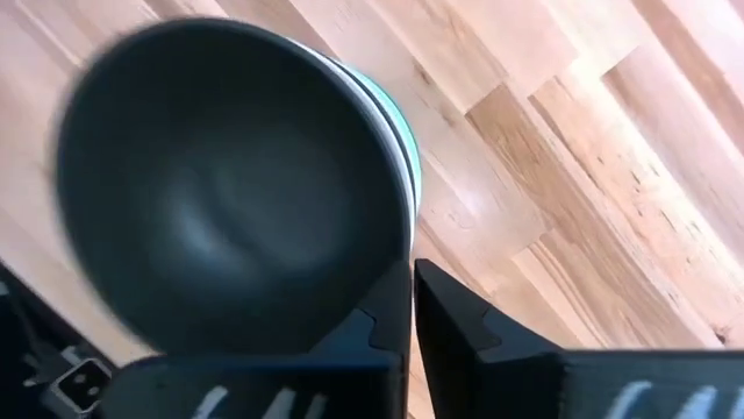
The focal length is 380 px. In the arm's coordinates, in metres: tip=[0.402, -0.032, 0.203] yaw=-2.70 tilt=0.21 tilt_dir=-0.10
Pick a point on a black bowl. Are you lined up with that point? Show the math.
Black bowl: pixel (230, 187)
Spot straight below the gripper: (439, 169)
Gap right in the image ≈ -0.102 m
Gap up in the image ≈ 0.008 m (measured in the arm's xy plane; from this camera angle, the point appears below the landing spot)
Image right, in the arm's axes = (cos(yaw), sin(yaw)) = (cos(-2.70), sin(-2.70)) = (-0.904, -0.427)
Image up, in the arm's axes = (-sin(yaw), cos(yaw)) = (0.427, -0.904)
Move = gap right × image right + gap up × image up = -0.102 × (-0.904, -0.427) + 0.008 × (0.427, -0.904) = (0.096, 0.036) m
Target = tip + move = (0.402, -0.032) + (0.096, 0.036) = (0.498, 0.004) m
Distance to move = √(0.096² + 0.036²) = 0.103 m
Lined up (within 0.02 m)? 0.103 ≥ 0.02, so no
